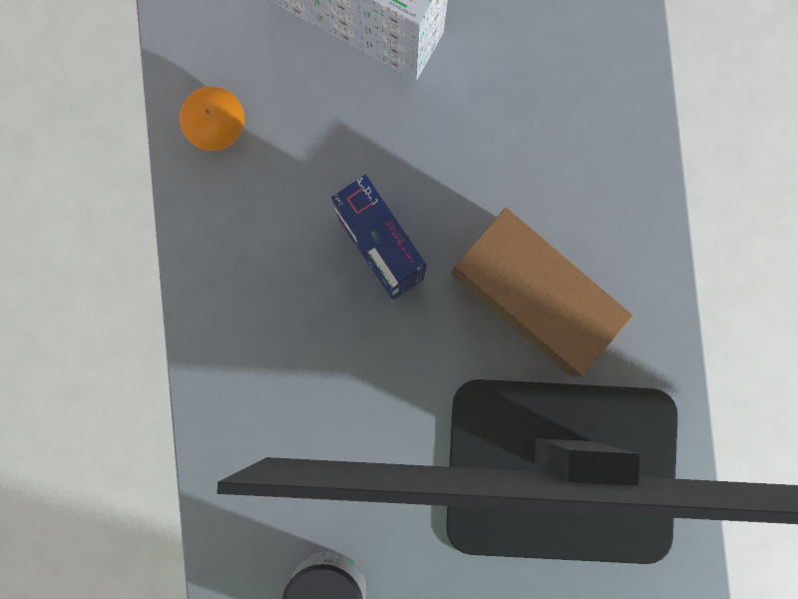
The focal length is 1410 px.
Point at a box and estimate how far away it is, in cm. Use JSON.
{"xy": [541, 294], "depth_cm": 130.1}
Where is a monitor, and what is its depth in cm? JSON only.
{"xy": [571, 484], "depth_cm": 109.4}
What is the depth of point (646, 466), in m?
1.37
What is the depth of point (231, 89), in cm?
140.2
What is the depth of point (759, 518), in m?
0.92
